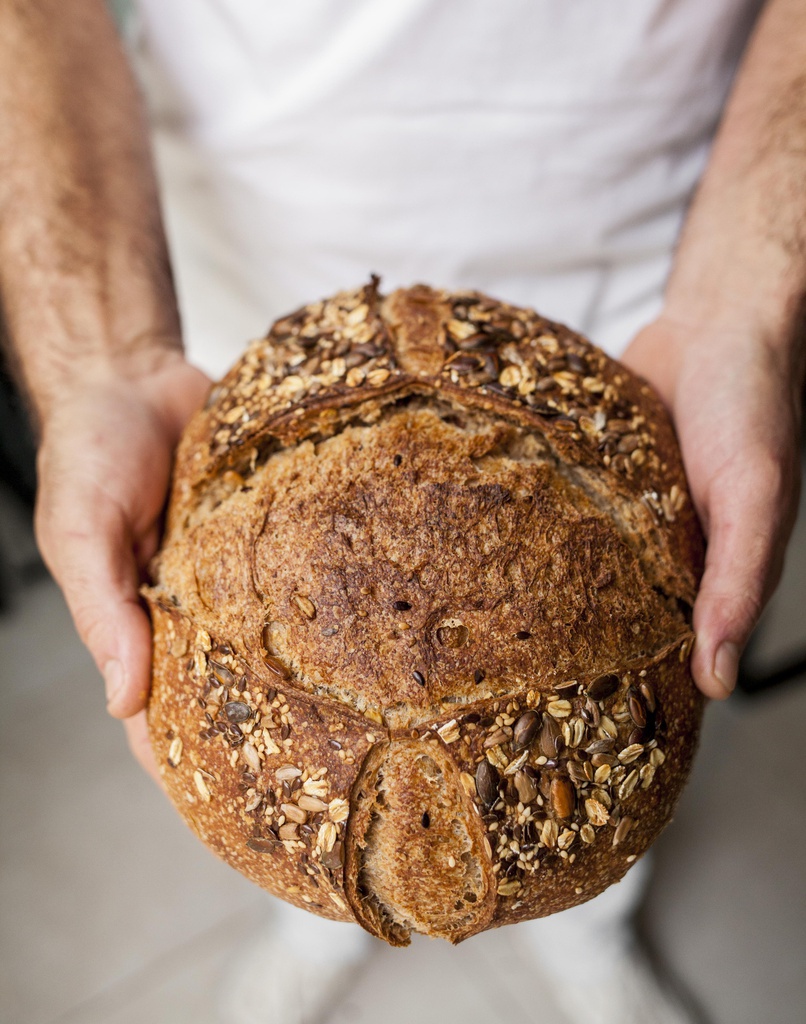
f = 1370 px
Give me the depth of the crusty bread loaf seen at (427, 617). roughly 49.4 centimeters
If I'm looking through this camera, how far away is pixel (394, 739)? roughly 49.3 centimeters
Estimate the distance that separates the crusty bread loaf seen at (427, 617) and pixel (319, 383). roughly 10.8 centimeters
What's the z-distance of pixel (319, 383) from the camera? roughly 53.9 centimeters
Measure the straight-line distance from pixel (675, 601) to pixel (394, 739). roughly 12.6 centimeters
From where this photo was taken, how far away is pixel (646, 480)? roughly 54.0 centimeters
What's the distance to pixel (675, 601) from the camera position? roughly 53.3 centimeters
